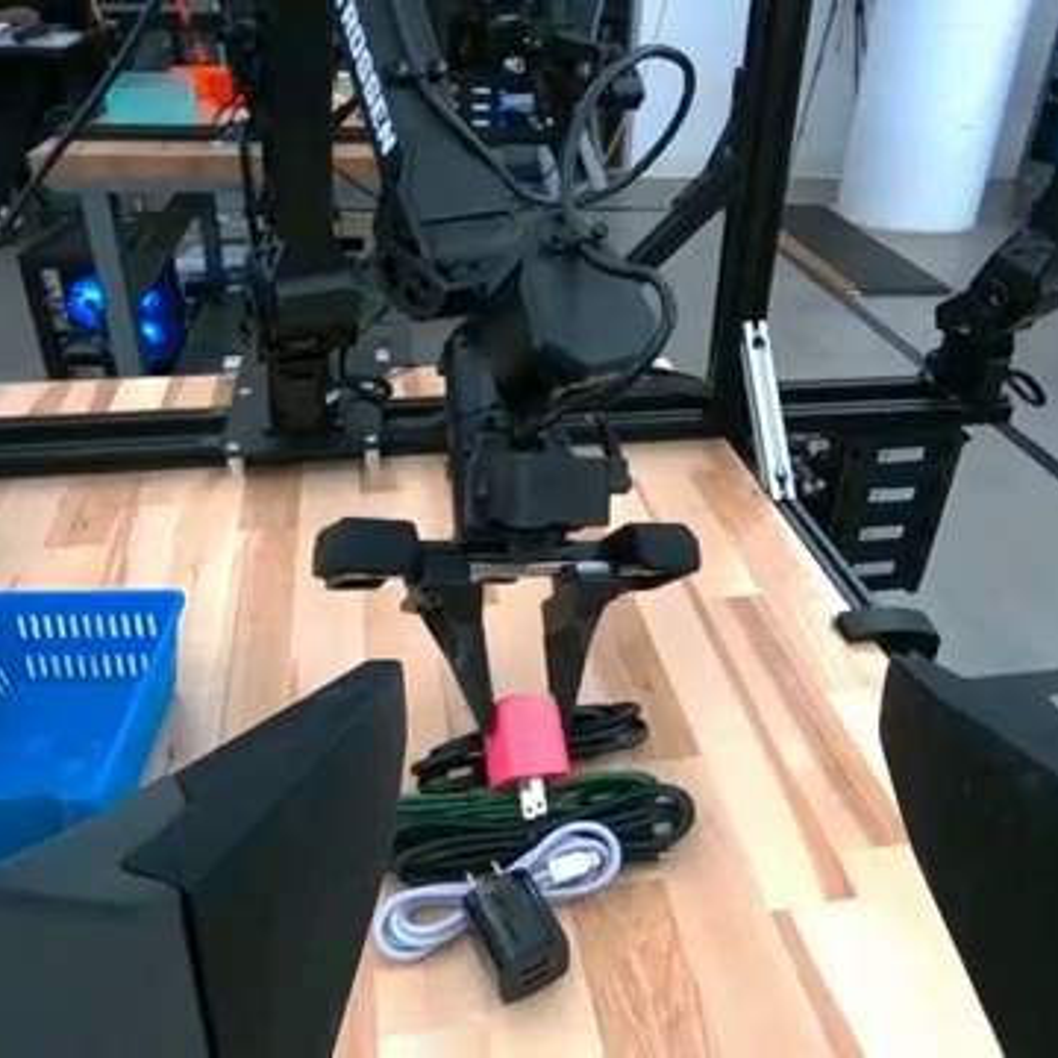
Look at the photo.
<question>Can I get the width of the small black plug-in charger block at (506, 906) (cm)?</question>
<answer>3.2</answer>
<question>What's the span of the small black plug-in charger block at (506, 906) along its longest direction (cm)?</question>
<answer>4.6</answer>
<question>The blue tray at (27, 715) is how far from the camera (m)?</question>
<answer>0.515</answer>
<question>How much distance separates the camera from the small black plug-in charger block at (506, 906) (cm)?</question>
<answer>39.7</answer>
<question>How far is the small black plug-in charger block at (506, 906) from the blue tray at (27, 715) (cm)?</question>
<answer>29.9</answer>
